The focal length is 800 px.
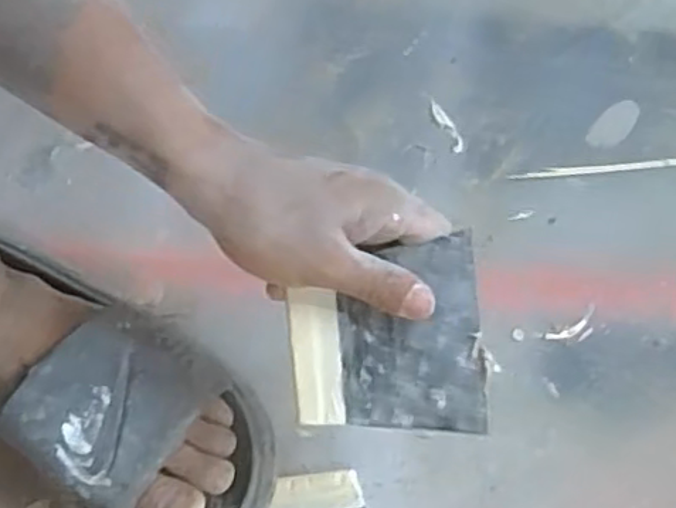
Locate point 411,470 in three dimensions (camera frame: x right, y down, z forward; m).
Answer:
(0.049, 0.142, 0.518)

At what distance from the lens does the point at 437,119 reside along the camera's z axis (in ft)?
1.91

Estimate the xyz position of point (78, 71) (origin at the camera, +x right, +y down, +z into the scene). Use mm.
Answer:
(-106, -75, 342)

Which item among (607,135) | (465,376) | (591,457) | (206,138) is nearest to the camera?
(206,138)

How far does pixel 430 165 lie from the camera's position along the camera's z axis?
0.58 m

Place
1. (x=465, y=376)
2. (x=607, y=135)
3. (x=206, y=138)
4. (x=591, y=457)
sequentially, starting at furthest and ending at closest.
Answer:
1. (x=607, y=135)
2. (x=591, y=457)
3. (x=465, y=376)
4. (x=206, y=138)

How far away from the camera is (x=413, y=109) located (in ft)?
1.92

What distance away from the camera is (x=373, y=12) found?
602 millimetres

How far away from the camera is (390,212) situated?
1.295ft

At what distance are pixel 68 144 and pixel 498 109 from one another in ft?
1.01

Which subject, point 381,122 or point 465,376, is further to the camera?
point 381,122

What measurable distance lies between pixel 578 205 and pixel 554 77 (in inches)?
4.03

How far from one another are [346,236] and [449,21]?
0.27m

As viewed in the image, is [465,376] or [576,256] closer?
[465,376]

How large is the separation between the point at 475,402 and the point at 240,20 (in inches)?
14.03

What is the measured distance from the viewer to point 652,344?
1.739ft

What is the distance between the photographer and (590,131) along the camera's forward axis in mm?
572

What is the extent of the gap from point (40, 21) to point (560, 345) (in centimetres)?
37.2

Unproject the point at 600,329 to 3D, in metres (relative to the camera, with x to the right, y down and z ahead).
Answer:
(0.181, 0.052, 0.534)

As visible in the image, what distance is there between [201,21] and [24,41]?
301mm

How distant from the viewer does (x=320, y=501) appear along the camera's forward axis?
0.52 meters

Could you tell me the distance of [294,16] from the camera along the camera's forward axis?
2.000ft

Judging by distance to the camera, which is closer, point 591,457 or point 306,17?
point 591,457
